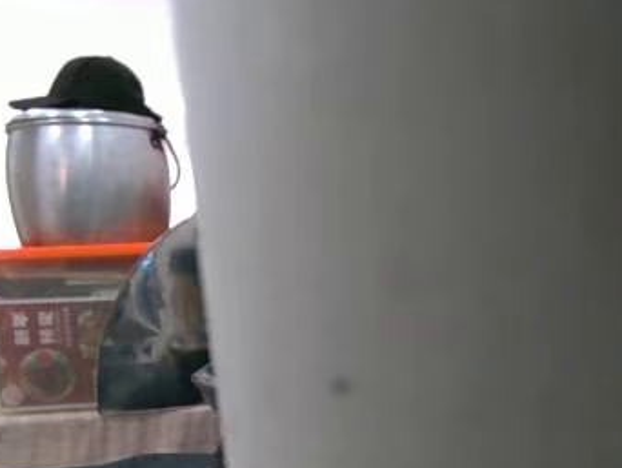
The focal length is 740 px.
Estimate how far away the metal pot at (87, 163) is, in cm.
109.1
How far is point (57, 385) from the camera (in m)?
1.074
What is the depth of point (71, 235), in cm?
108.2
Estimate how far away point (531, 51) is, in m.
0.042
